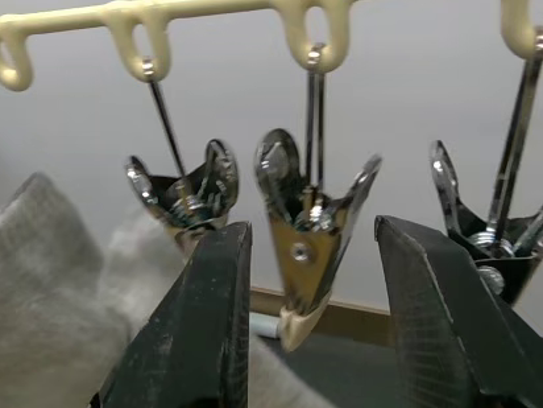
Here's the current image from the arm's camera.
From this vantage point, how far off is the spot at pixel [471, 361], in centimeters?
6.4 cm
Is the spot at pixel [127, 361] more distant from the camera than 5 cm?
Yes
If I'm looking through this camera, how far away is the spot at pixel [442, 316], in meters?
0.072 m
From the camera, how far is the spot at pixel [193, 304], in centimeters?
7.4 cm
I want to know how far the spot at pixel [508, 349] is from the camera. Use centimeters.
6.6 cm
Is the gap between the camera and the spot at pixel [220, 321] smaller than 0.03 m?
No
